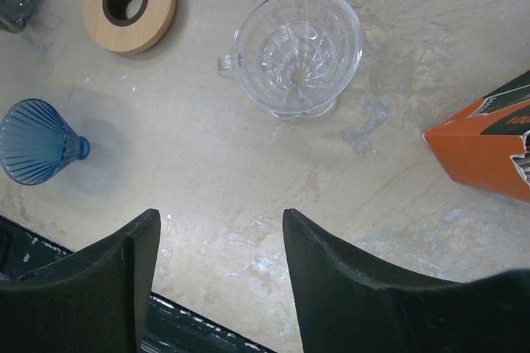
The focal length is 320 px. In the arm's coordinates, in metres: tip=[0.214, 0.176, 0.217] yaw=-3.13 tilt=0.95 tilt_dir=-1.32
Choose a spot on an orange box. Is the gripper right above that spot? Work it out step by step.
Orange box: at (478, 143)
Where the gripper would land: (281, 198)
Offset right in the image ≈ 0.148 m
Offset up in the image ≈ 0.043 m
Image right, in the arm's axes = (cos(yaw), sin(yaw)) = (cos(-3.13), sin(-3.13)) = (-1.000, -0.012)
Image up, in the arm's axes = (-sin(yaw), cos(yaw)) = (0.012, -1.000)
Move = offset right · image right + offset up · image up = 0.148 · (-1.000, -0.012) + 0.043 · (0.012, -1.000) = (-0.147, -0.045) m
Target = tip + move = (0.214, 0.176) + (-0.147, -0.045) = (0.067, 0.131) m
Distance to move = √((-0.147)² + (-0.045)²) = 0.154 m
Lined up (within 0.02 m)? 0.154 ≥ 0.02, so no
